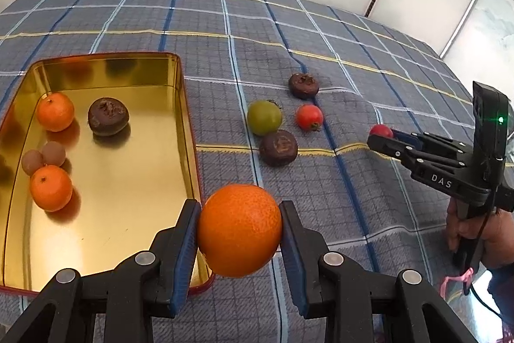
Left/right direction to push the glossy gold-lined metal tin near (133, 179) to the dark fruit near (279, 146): right.
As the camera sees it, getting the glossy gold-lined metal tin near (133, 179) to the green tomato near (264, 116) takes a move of 12.2cm to the right, 6.0cm up and 4.5cm forward.
